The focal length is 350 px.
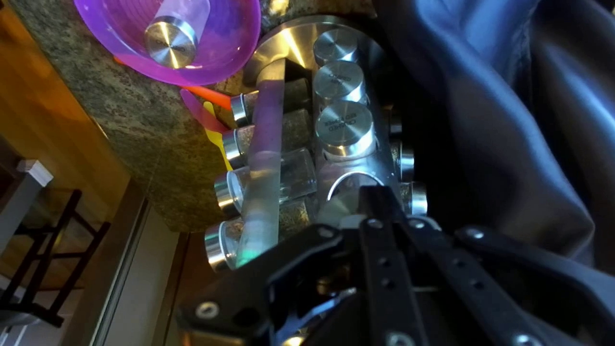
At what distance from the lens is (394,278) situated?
3.59 inches

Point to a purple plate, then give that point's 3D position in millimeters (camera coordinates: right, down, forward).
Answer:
[230,63], at (-94, -131, 416)

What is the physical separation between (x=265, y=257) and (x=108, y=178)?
216.6 cm

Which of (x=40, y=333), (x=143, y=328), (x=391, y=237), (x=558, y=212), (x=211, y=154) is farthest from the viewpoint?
(x=40, y=333)

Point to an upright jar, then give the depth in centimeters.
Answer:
(171, 43), 30.7 centimeters

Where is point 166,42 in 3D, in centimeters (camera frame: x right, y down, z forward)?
(-12.5, -11.5, 30.6)

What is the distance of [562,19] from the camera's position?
34.2cm

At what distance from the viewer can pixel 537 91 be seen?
344 millimetres

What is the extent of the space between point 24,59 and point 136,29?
1423 mm

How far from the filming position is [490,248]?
0.11 metres

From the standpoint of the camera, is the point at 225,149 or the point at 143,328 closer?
the point at 225,149

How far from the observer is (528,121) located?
0.27 meters

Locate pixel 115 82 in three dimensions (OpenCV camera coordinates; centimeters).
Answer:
(-24.8, -11.7, 45.0)

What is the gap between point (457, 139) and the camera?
307 millimetres

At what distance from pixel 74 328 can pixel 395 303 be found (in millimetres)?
787

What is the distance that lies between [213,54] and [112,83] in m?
0.14

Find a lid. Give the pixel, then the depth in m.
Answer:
(344, 127), 0.243 m

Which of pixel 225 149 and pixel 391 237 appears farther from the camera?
pixel 225 149

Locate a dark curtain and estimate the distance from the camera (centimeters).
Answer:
(485, 119), 27.9 centimeters

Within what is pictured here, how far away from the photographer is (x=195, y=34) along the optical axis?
316mm

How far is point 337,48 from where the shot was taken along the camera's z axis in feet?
1.10
